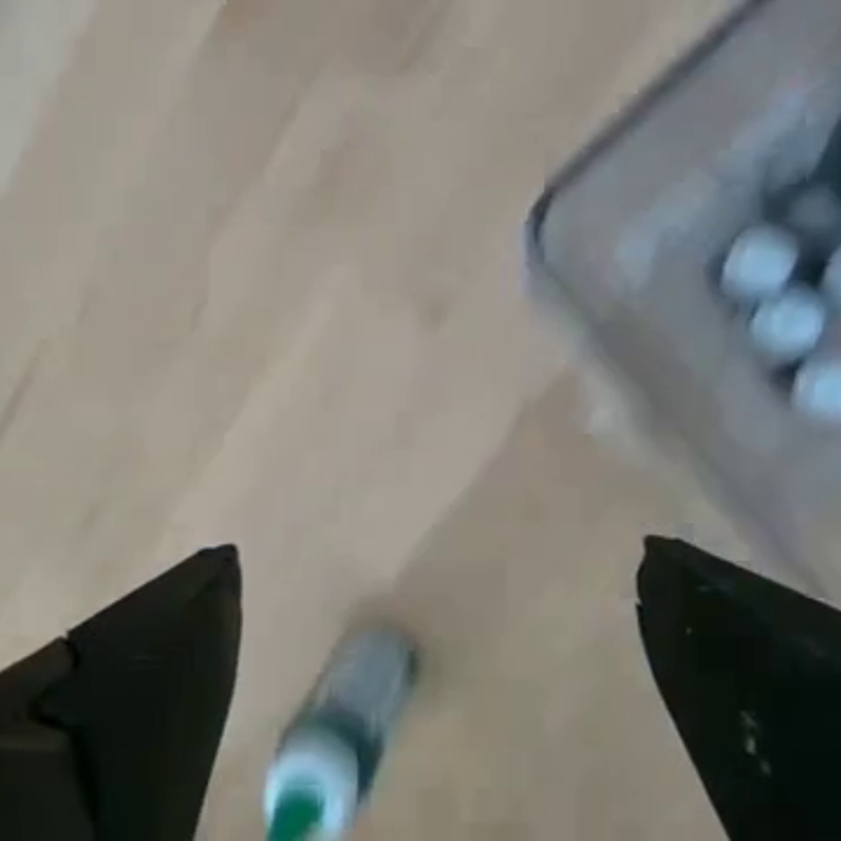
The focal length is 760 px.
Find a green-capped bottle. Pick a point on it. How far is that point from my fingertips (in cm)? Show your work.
Where the fingertips would meet: pixel (434, 560), depth ≈ 11.0 cm
Green-capped bottle: pixel (330, 760), depth ≈ 23.3 cm
Forward = object depth - fingertip depth = 23.3 - 11.0 = 12.3 cm
Right of the fingertips ≈ -2.0 cm
Down from the fingertips ≈ 8.4 cm
Straight-line distance = sqrt(forward^2 + right^2 + down^2) = sqrt(12.3^2 + (-2.0)^2 + 8.4^2) = 15.0 cm
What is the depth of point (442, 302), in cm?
28.8
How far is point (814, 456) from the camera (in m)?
0.26
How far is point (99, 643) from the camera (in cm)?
7.4
